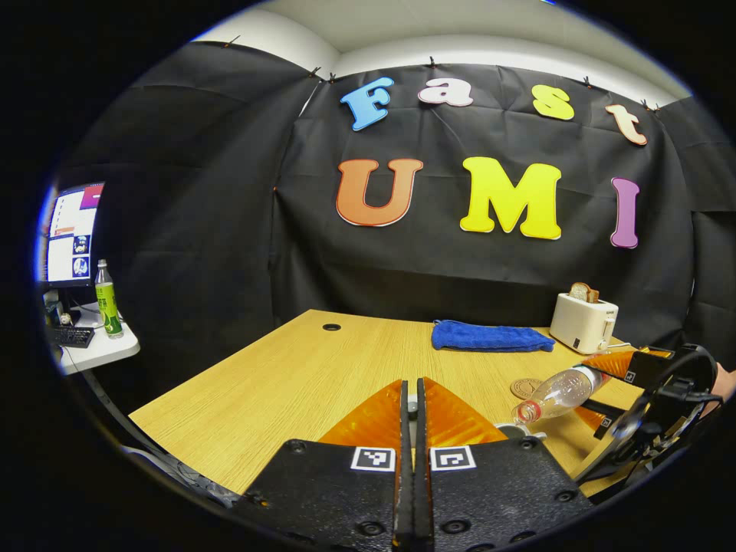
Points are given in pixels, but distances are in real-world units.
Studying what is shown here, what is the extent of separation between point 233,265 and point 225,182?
31.5cm

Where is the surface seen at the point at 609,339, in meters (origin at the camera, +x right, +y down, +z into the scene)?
(0.613, 0.190, 0.381)

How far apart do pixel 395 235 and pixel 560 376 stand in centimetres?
66.2

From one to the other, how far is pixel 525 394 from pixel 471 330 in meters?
0.30

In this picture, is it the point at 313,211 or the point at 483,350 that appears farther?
the point at 313,211

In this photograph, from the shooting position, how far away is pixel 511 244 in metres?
0.65

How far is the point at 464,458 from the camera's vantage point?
57 millimetres

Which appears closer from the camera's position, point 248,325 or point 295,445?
point 295,445

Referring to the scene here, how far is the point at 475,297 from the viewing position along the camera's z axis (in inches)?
27.18

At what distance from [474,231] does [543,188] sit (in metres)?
0.31

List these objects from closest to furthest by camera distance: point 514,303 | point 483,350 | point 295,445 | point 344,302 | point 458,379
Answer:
point 295,445, point 458,379, point 483,350, point 514,303, point 344,302

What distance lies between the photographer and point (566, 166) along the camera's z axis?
0.56 metres

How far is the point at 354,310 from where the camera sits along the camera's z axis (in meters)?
0.83

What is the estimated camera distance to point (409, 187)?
0.77m

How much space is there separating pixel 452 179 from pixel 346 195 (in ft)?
1.21

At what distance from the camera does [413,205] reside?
29.76 inches

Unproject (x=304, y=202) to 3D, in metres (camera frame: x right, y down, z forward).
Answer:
(-0.242, -0.306, 0.850)

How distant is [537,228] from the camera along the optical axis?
61.5cm

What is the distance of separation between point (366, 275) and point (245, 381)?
1.749 ft

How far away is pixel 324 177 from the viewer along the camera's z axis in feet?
2.77

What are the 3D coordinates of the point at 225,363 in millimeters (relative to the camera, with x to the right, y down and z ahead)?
(-288, 185, 390)

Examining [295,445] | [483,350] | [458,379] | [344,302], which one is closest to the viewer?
[295,445]
